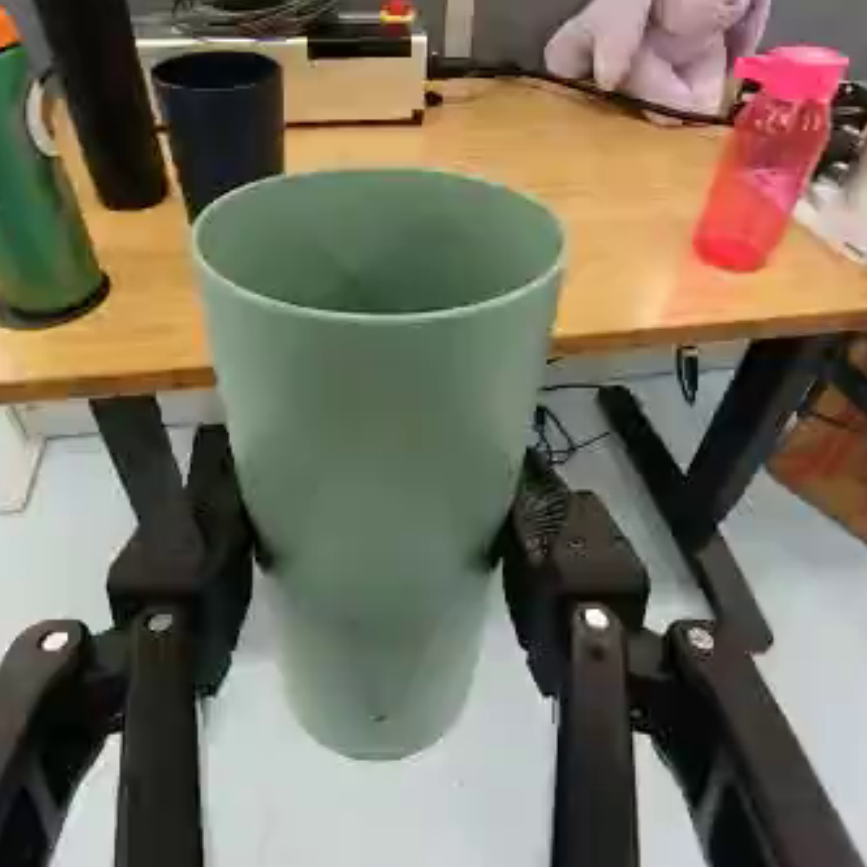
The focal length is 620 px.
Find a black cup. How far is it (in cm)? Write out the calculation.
Pixel: (217, 95)
Endpoints: (171, 140), (282, 112)
Apparent span = √((282 − 171)² + (140 − 112)²) = 114 px
Real span ≈ 7.6 cm
Depth = focal length × real span ÷ apparent span = 620 × 7.6 ÷ 114 = 41.3 cm
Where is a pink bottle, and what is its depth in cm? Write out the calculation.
Pixel: (779, 139)
Endpoints: (739, 269), (795, 47)
Apparent span = √((795 − 739)² + (269 − 47)²) = 229 px
Real span ≈ 17.3 cm
Depth = focal length × real span ÷ apparent span = 620 × 17.3 ÷ 229 = 46.8 cm
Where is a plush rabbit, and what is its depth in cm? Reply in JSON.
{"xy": [662, 35], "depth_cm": 75.5}
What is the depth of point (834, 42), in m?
1.019
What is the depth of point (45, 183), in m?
0.424
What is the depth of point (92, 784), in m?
0.806
